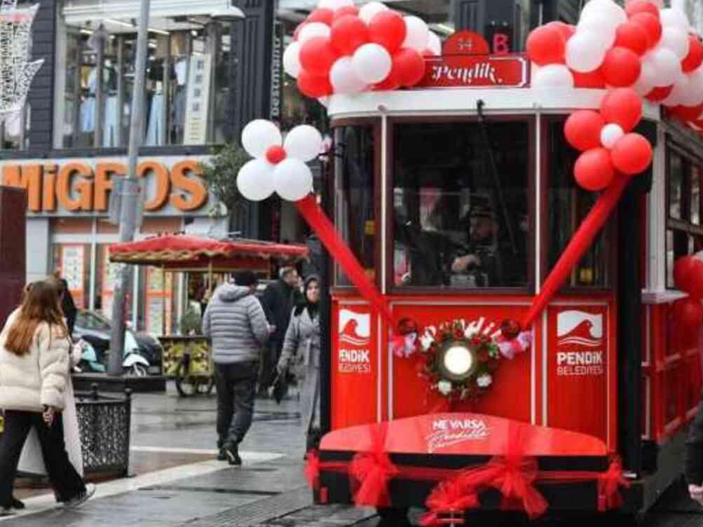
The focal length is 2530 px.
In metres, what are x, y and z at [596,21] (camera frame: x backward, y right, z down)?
(-15.23, 1.47, -1.46)

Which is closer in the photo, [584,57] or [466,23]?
[584,57]

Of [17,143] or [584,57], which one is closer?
[584,57]

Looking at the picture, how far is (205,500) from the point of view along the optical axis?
744 inches

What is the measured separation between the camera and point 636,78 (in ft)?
50.2

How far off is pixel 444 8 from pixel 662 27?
105 ft

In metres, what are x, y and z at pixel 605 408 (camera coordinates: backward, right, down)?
(-15.59, 1.57, 0.90)

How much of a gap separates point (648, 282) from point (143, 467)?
22.6 feet

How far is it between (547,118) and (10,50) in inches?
1354

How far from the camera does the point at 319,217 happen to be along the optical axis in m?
15.9

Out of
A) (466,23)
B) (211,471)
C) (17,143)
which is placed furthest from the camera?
(17,143)

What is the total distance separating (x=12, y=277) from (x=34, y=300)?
10.6 ft

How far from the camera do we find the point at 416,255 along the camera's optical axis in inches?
621

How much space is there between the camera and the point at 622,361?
1567cm

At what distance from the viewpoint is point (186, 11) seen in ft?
173

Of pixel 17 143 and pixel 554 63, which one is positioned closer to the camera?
pixel 554 63

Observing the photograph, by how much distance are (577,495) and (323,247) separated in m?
2.49

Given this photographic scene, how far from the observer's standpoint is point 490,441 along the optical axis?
49.6ft

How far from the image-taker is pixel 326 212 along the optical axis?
1630 cm

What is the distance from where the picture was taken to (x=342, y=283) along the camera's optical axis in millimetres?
16121

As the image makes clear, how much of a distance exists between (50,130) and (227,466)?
33830 mm

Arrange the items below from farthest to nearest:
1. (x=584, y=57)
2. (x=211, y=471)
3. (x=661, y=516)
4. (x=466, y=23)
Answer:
(x=466, y=23) → (x=211, y=471) → (x=661, y=516) → (x=584, y=57)

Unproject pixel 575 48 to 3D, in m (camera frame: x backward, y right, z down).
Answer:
(-15.00, 1.33, -1.28)
